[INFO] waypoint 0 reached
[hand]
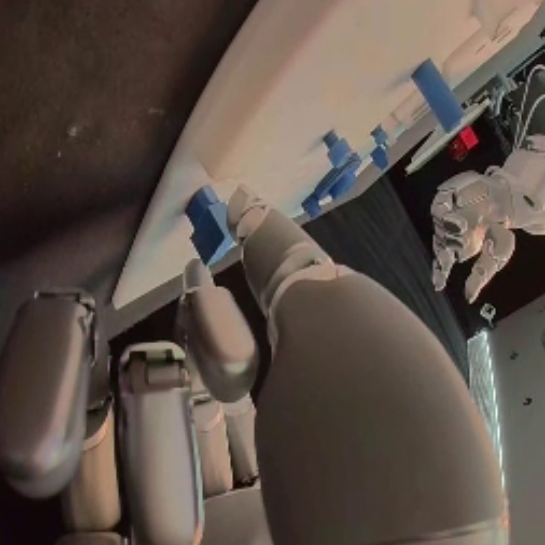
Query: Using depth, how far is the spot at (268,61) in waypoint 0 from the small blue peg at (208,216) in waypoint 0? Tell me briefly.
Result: approx 6.5 centimetres
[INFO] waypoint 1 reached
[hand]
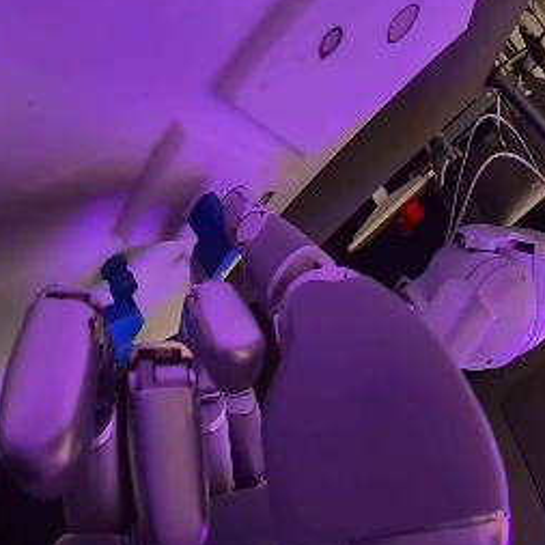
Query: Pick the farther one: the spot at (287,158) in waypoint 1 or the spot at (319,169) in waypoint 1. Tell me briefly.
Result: The spot at (319,169) in waypoint 1.
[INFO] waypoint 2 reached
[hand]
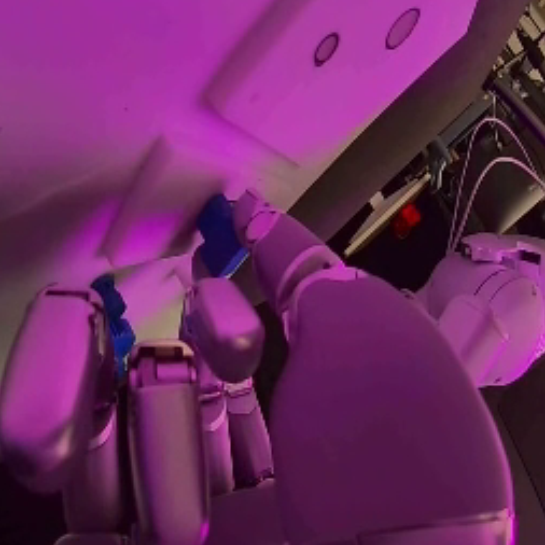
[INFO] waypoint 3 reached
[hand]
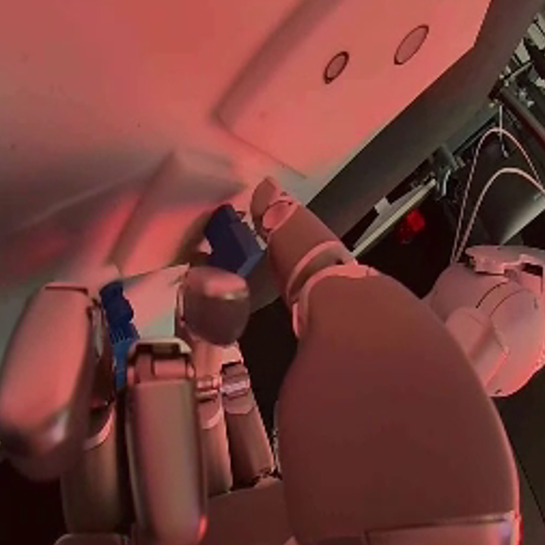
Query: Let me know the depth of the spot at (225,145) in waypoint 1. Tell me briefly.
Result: It's roughly 11.9 centimetres from the lens.
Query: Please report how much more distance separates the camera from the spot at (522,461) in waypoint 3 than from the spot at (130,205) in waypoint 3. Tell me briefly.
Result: It's 124.9 centimetres deeper.
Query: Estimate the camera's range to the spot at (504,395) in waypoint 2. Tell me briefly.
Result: 195.2 centimetres or so.
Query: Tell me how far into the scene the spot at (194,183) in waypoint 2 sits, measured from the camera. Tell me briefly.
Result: The camera is 11.3 centimetres from the spot at (194,183) in waypoint 2.
